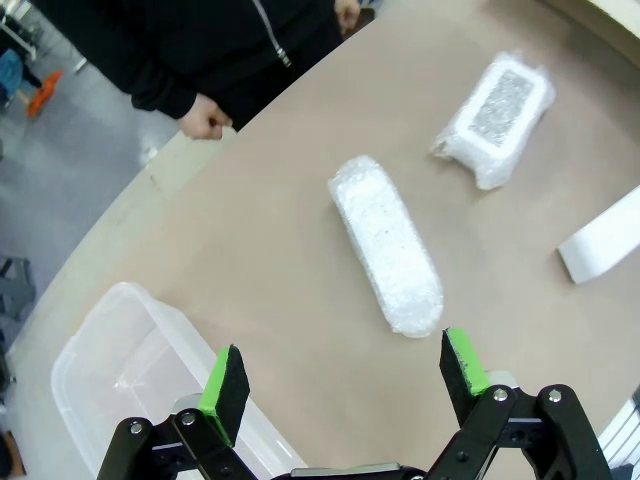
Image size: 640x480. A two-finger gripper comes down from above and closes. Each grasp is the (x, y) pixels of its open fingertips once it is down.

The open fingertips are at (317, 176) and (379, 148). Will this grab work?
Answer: No

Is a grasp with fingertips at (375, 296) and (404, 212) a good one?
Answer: No

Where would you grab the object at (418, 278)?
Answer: [[349, 262], [423, 228]]

